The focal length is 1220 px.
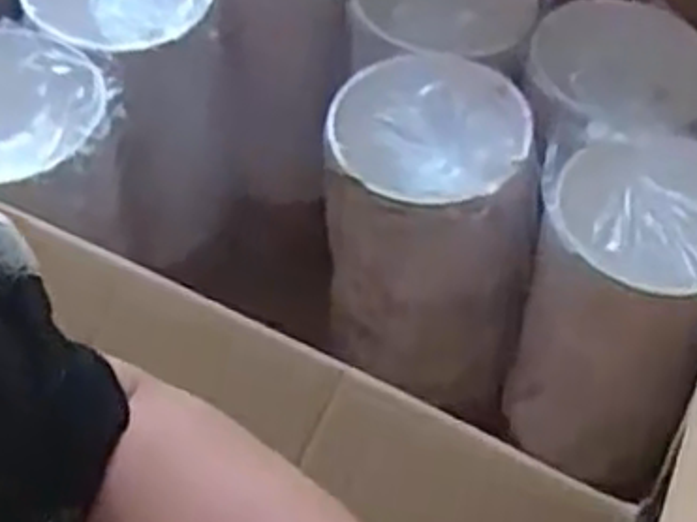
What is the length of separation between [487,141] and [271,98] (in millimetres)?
307

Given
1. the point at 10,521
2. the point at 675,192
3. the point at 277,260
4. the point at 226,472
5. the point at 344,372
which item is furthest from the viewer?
the point at 277,260

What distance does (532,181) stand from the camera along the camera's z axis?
0.966 metres

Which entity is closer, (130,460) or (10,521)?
(10,521)

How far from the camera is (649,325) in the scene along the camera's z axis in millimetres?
984

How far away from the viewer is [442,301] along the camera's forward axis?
1080mm

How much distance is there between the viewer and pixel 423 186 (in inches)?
37.81

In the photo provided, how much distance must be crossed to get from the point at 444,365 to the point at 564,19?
347 mm

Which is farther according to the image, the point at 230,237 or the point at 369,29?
the point at 230,237

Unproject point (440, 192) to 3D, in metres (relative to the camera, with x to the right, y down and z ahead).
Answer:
(0.073, -0.054, 0.957)

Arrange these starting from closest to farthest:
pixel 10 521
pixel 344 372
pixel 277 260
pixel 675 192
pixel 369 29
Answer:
pixel 10 521
pixel 344 372
pixel 675 192
pixel 369 29
pixel 277 260

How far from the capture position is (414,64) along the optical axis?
1.062 m

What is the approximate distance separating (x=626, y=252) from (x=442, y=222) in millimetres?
149

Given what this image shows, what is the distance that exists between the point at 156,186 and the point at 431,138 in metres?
0.231

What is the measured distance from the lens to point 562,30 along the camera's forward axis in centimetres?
113.7

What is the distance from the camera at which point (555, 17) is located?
113.7 centimetres

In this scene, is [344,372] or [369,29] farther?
[369,29]

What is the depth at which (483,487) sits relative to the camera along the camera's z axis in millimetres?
785

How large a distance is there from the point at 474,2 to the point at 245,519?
0.809 m

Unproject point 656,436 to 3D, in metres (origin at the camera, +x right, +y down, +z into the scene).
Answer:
(0.269, 0.154, 1.050)

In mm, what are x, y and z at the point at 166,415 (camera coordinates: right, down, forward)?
(-55, 47, 375)

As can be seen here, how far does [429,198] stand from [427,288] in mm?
130

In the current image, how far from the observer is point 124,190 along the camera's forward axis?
102.5 centimetres
